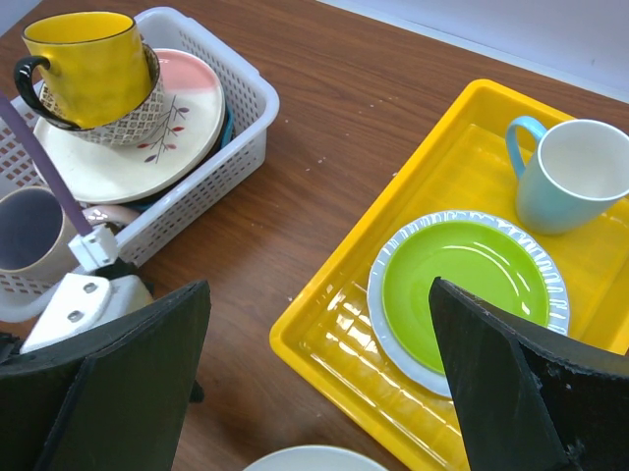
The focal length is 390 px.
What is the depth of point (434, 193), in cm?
44.6
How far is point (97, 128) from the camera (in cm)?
33.7
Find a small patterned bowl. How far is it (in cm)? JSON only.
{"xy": [134, 127], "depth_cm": 35.6}
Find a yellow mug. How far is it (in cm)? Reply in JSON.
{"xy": [88, 53], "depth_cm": 30.4}
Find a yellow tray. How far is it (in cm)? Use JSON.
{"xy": [459, 169], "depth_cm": 45.4}
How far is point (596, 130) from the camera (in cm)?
34.1
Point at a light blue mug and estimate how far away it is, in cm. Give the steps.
Pixel: (575, 176)
Edge pixels: (567, 122), (567, 230)
Size in pixels = 230 - 122 = 108 px
Actual size ~ 10.1 cm
Depth = focal length * actual size / size in pixels = 390 * 10.1 / 108 = 36.5 cm
